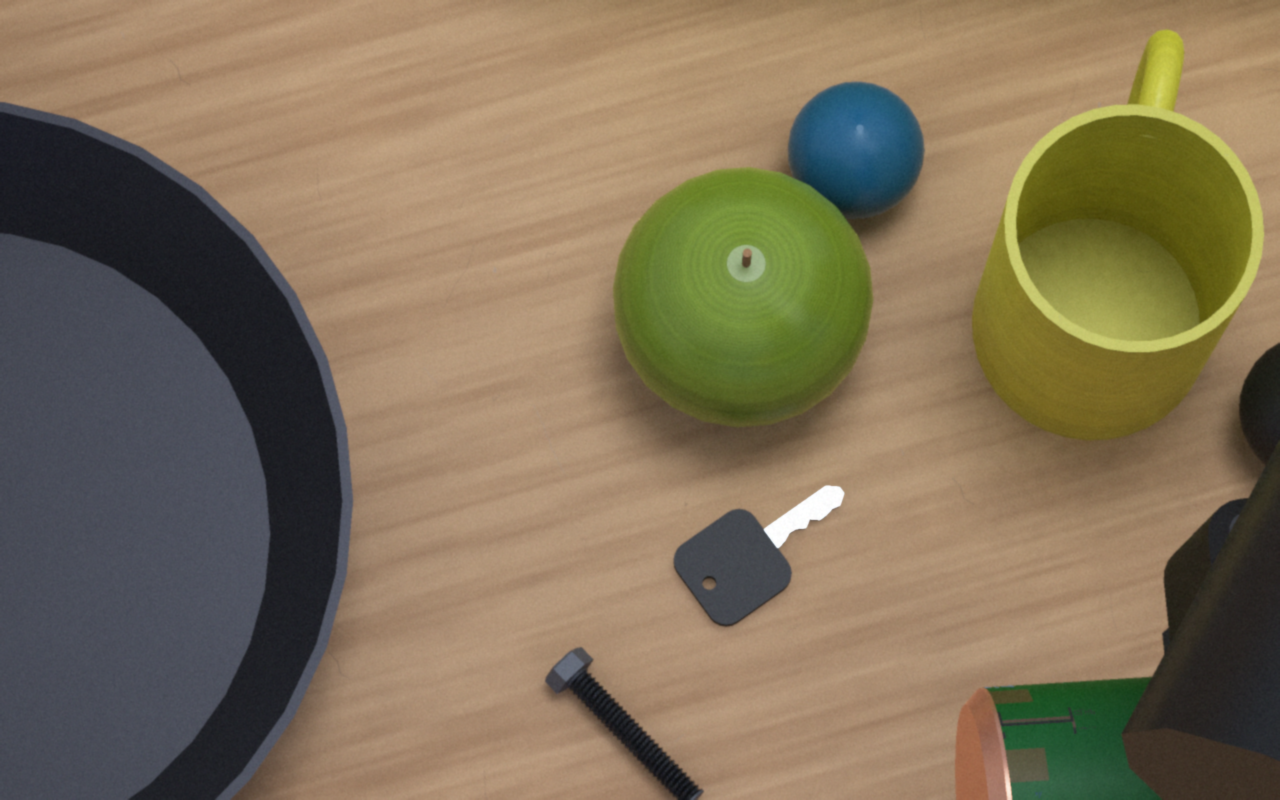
[request] How much distance separates the camera from the ball @ x=857, y=148?
[reply] ~103.8 centimetres.
[request] Camera-to-bolt @ x=619, y=722 range?
[reply] ~102.7 centimetres.
[request] What distance separates the key @ x=745, y=558 from the camera?
[reply] ~104.4 centimetres.
[request] From where this photo was taken, how far away is point x=667, y=240?
[reply] ~100.7 centimetres.
[request] Are the camera and point x=708, y=241 more than 50 centimetres apart?
[reply] Yep.
[request] How far away from the viewer does the mug @ x=1117, y=262 sit?
[reply] ~106.6 centimetres.
[request] distance between the ball @ x=857, y=148 and the bolt @ x=619, y=722?
[reply] ~17.7 centimetres.
[request] What's the distance to point x=224, y=642 from the camera position?
[reply] ~103.7 centimetres.
